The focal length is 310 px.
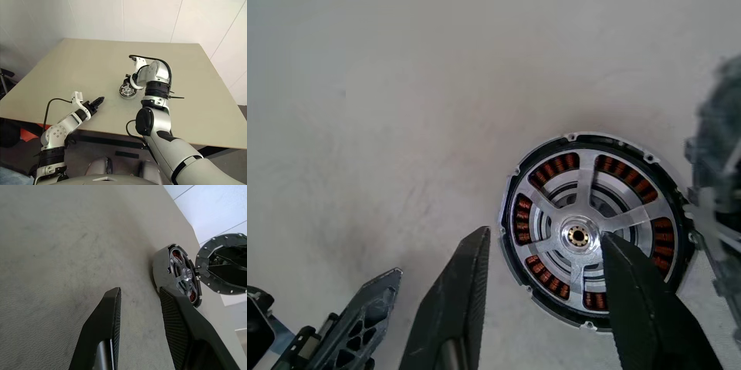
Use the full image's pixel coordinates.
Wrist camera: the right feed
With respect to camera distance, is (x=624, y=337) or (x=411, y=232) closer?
(x=624, y=337)

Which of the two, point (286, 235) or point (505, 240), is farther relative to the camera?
point (286, 235)

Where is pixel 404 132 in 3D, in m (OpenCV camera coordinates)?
(-0.064, -0.038, 0.225)

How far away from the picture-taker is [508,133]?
190mm

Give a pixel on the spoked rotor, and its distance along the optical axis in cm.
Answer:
(591, 188), 13.5 cm

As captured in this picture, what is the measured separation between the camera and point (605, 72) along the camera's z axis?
16.0 cm

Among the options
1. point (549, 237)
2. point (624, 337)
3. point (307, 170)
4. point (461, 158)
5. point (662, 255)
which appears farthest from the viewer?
point (307, 170)

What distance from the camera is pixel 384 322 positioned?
18.8 centimetres

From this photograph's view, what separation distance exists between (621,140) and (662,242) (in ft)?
0.147

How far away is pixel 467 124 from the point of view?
0.203 meters

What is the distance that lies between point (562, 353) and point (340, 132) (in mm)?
235

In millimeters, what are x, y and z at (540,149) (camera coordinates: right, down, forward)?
(24, -16, 143)

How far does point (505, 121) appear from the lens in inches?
7.51

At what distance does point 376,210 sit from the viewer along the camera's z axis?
0.801 feet

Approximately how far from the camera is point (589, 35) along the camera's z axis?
16.3cm

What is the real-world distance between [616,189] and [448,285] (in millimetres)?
89

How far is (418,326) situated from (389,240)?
0.186 meters

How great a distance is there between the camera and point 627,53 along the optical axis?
156mm
